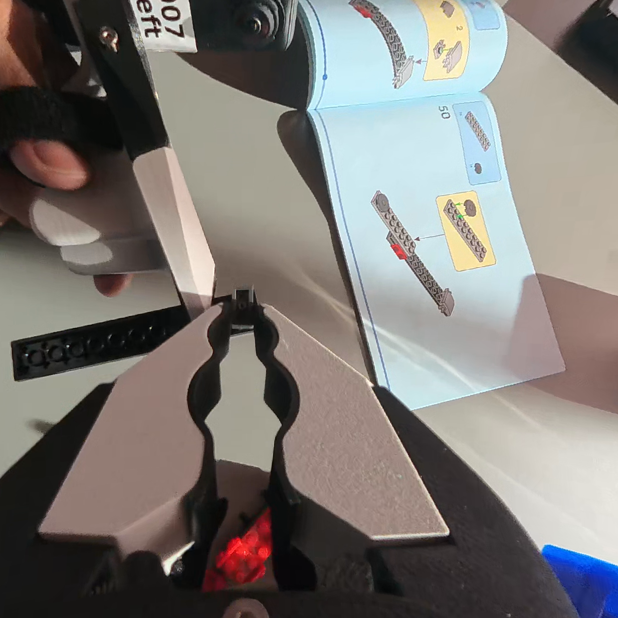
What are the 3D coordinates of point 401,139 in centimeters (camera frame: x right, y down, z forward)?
(5.5, -10.6, 28.4)

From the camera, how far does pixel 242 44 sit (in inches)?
8.53

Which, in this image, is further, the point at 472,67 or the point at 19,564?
the point at 472,67

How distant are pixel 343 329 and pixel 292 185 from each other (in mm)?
94

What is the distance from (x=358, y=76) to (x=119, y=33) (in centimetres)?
16.4

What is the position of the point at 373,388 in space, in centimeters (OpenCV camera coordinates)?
(1.4, 2.0, 9.8)

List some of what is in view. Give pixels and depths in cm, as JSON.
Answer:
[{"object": "open instruction booklet", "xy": [417, 178], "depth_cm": 28.4}, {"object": "long black plate", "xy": [89, 348], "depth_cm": 13.8}, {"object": "grey table", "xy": [547, 465], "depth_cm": 26.5}]

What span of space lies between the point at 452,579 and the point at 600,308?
0.30m

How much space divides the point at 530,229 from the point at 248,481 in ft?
0.81

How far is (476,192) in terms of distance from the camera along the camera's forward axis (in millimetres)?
296

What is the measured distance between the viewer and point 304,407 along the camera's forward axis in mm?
89

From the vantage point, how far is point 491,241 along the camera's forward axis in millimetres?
291

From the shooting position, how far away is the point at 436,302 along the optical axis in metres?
0.27

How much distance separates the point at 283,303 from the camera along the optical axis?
24.0cm

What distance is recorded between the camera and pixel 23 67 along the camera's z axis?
0.14 m

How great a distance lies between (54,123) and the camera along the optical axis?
13.5 centimetres
